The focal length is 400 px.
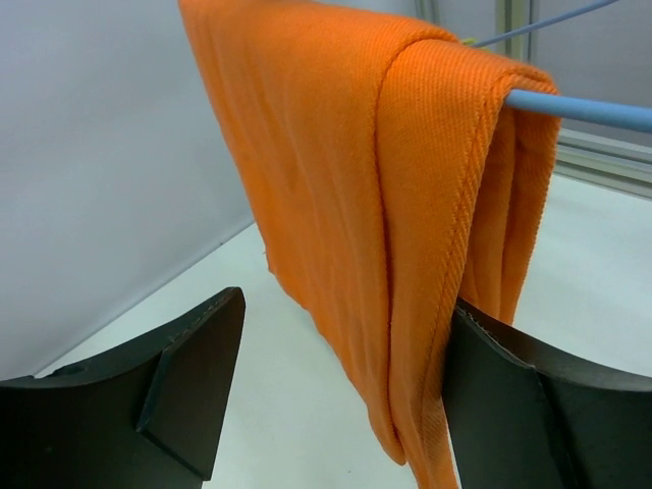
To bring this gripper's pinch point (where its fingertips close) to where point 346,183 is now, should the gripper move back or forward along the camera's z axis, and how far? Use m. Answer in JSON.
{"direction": "back", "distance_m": 0.034}

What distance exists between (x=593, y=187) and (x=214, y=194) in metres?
0.579

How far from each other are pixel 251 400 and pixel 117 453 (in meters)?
0.426

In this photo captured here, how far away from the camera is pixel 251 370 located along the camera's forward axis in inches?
19.45

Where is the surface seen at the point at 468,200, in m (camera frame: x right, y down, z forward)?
(0.031, -0.010, 0.091)

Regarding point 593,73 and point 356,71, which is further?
point 593,73

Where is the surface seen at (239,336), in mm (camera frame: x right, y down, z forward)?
(-33, 33, 145)

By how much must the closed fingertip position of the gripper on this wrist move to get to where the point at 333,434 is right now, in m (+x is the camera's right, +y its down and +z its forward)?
(0.002, 0.176, 0.259)

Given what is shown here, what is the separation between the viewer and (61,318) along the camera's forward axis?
612mm

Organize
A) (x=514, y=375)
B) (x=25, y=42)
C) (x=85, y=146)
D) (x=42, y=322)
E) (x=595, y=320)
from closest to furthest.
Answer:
(x=514, y=375) < (x=595, y=320) < (x=25, y=42) < (x=85, y=146) < (x=42, y=322)

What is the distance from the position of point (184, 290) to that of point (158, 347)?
0.585 m

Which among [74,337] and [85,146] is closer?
[85,146]

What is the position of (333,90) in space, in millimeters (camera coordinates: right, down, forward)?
(1, -42, 107)

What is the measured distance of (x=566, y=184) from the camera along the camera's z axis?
1.848 feet

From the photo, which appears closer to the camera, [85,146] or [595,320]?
[595,320]

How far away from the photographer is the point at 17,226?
52.9cm

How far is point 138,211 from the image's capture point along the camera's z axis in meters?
0.615

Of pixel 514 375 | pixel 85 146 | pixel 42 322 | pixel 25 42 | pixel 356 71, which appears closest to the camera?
pixel 514 375

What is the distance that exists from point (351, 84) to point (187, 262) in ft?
2.127

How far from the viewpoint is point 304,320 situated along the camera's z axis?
0.525 m

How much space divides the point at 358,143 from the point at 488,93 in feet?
0.115

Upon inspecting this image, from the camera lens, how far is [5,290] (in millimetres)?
552

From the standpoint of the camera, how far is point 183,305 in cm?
61.3

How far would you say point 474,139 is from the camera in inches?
3.28

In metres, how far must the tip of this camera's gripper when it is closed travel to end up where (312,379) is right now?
0.340

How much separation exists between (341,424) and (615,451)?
0.395 meters

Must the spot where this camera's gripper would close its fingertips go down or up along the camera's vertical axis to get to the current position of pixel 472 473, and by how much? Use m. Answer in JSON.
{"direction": "down", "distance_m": 0.039}
